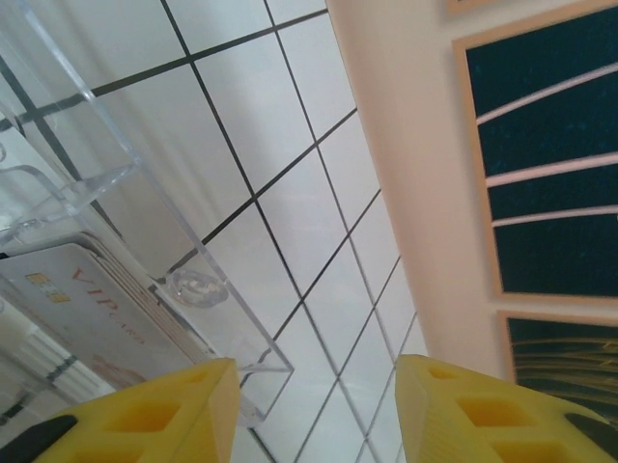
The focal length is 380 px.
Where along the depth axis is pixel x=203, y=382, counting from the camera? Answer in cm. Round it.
Approximately 8cm
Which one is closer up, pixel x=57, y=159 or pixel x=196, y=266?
Pixel x=57, y=159
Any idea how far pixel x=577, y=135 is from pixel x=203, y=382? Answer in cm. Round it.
Approximately 41cm
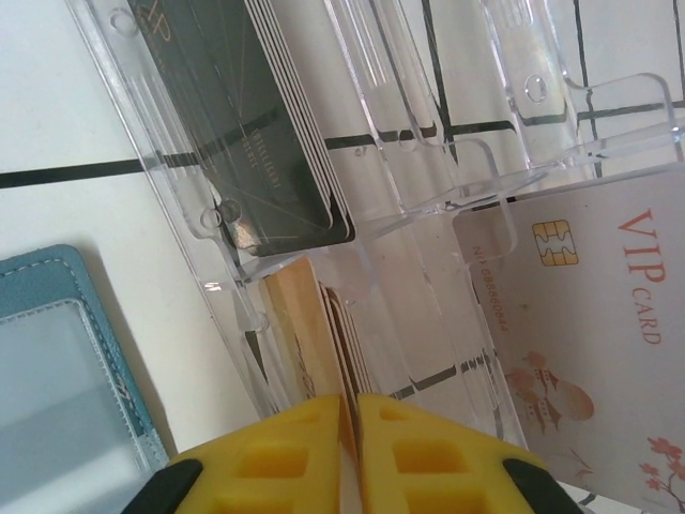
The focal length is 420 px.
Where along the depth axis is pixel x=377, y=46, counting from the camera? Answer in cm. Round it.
Approximately 16cm
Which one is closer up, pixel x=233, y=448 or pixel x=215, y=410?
Pixel x=233, y=448
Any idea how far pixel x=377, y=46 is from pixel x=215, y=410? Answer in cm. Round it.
Approximately 14cm
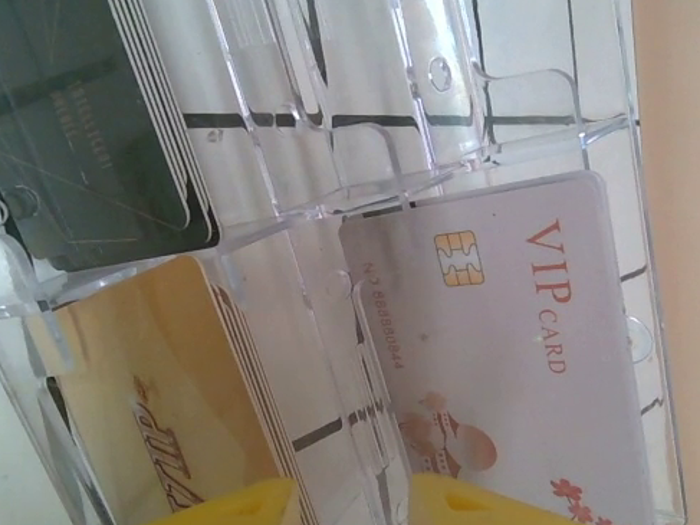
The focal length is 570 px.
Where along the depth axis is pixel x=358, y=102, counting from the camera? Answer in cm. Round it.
Approximately 20cm
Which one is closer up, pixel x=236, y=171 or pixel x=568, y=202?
Pixel x=568, y=202
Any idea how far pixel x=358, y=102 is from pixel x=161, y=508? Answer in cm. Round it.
Approximately 14cm
